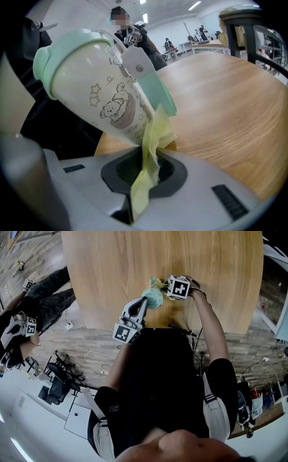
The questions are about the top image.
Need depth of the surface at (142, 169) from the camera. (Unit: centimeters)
9.2 centimeters.
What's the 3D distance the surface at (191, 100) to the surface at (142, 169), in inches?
6.8 inches.
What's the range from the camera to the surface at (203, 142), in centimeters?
8.0 centimeters.
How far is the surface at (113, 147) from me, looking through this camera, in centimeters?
18.7 centimeters.
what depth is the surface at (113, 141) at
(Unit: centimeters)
20.5 centimeters.
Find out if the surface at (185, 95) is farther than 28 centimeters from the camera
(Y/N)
N.
